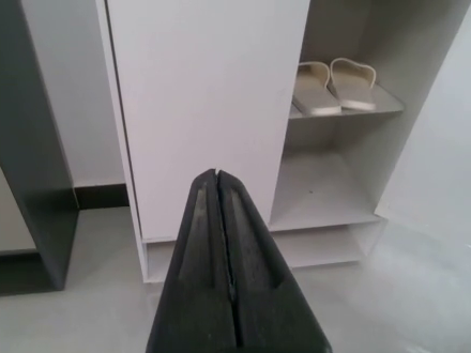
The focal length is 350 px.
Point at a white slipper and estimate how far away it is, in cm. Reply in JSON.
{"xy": [352, 75], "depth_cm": 64.5}
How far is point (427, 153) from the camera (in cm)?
57.3
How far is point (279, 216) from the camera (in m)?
0.697
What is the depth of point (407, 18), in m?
0.577
